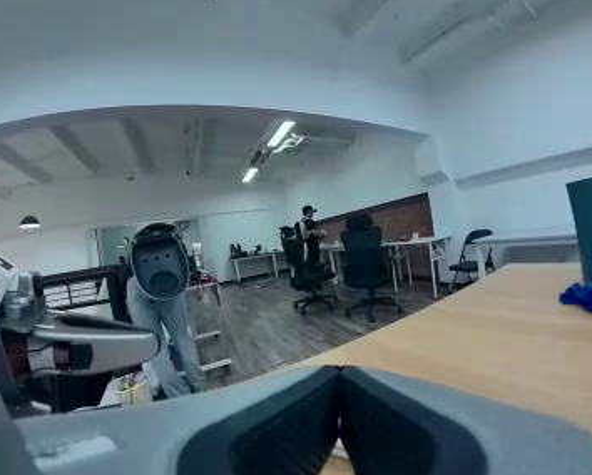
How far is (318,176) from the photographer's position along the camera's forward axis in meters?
5.918

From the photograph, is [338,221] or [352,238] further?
[338,221]

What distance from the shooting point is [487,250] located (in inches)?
96.67

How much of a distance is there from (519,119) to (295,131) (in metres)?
3.503

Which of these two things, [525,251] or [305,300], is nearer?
[525,251]

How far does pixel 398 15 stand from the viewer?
2.150m

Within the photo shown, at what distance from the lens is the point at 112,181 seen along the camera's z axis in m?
5.492

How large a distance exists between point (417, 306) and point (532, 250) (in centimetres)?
152.7

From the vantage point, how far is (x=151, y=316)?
1.589 metres

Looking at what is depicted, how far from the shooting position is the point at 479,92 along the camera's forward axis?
2.305 metres

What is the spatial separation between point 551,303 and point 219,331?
10.316 feet

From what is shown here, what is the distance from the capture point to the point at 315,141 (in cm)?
448.0

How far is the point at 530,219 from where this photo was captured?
2067 millimetres

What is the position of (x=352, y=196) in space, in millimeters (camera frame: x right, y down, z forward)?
(1132, -846, 5013)

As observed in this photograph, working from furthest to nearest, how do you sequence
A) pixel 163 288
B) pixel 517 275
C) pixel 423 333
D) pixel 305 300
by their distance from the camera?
pixel 305 300 → pixel 163 288 → pixel 517 275 → pixel 423 333

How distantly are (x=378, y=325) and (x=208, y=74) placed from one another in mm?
2791

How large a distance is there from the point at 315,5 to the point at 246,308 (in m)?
4.206

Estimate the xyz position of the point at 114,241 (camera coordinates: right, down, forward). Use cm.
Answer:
(-439.2, 9.0, 561.8)

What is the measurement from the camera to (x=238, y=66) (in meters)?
1.977

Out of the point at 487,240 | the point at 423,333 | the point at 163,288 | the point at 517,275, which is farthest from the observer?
the point at 487,240

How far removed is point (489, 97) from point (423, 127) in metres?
0.910

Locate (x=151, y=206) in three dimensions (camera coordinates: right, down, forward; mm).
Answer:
(-3501, -736, 5830)

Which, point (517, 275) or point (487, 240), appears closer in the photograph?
point (517, 275)
